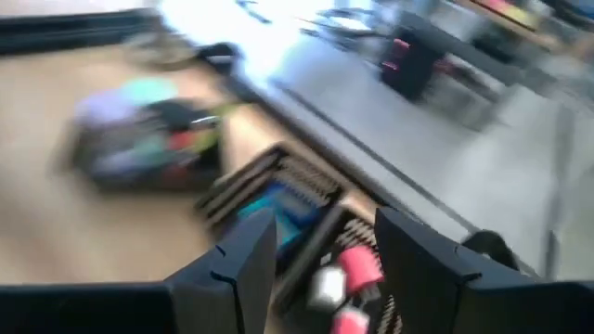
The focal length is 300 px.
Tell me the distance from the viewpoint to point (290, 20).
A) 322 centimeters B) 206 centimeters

A) 322 centimeters

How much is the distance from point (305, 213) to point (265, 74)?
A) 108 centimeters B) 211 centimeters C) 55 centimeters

B) 211 centimeters

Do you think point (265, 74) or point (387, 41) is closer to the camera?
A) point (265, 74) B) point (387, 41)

A) point (265, 74)

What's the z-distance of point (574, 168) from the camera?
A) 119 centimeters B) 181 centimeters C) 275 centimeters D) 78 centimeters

C) 275 centimeters

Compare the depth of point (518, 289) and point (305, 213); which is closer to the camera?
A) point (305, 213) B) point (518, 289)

B) point (518, 289)

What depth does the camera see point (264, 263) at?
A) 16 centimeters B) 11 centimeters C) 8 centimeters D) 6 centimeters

C) 8 centimeters

